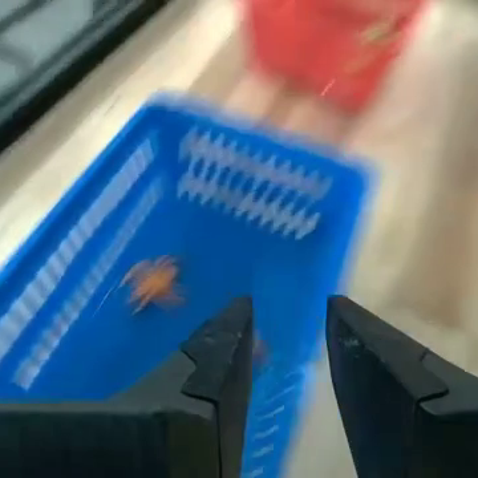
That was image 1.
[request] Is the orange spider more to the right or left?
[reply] left
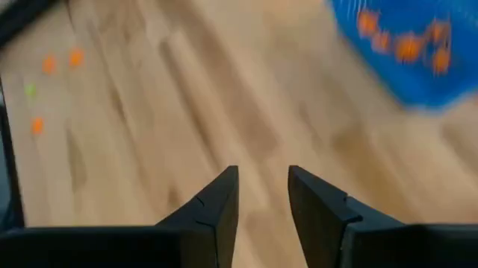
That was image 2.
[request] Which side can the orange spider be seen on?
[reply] right
